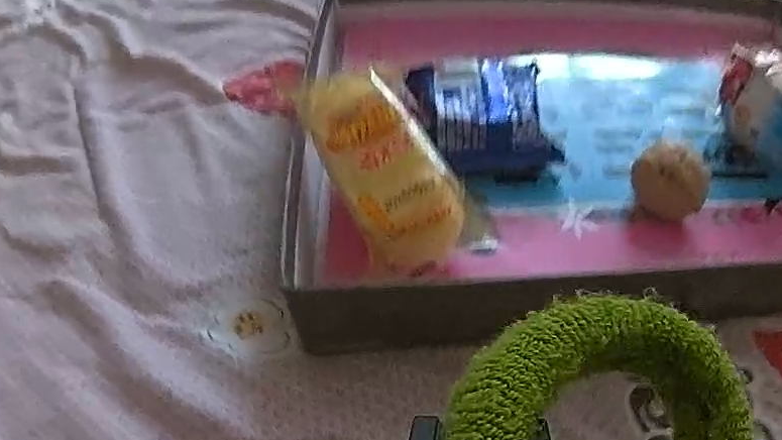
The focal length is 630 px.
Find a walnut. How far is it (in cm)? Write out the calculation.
Position in the image: (665, 182)
Edges: (664, 222), (675, 142)
Apparent size = sqrt((675 - 664)^2 + (222 - 142)^2) = 81 px
Physical size: about 3.4 cm
Distance = focal length * physical size / apparent size = 630 * 3.4 / 81 = 26.4 cm
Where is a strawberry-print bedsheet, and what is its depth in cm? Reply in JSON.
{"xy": [42, 392], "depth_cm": 18.8}
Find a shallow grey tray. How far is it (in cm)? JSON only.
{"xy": [395, 312], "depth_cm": 20.9}
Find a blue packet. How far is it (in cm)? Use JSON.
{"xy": [486, 114], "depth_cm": 26.6}
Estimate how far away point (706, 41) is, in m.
0.366
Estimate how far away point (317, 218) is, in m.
0.249
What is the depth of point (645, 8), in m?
0.368
